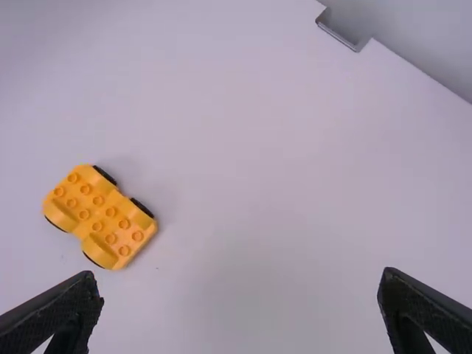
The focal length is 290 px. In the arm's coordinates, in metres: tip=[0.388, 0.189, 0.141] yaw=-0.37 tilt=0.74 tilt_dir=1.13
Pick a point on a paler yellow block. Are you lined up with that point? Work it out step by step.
Paler yellow block: at (85, 206)
Going straight down, the gripper lands at: (228, 273)
Error right in the picture: about -0.126 m
Error up in the picture: about 0.059 m
Picture right, in the arm's axes = (cos(yaw), sin(yaw)) = (cos(-0.37), sin(-0.37)) = (0.932, -0.362)
Picture up, in the arm's axes = (-sin(yaw), cos(yaw)) = (0.362, 0.932)
Move = error right * picture right + error up * picture up = -0.126 * (0.932, -0.362) + 0.059 * (0.362, 0.932) = (-0.096, 0.101) m
Target = tip + move = (0.388, 0.189) + (-0.096, 0.101) = (0.292, 0.290) m
Distance to move = sqrt((-0.096)^2 + 0.101^2) = 0.139 m
Lined up (within 0.02 m)? 0.139 >= 0.02, so no
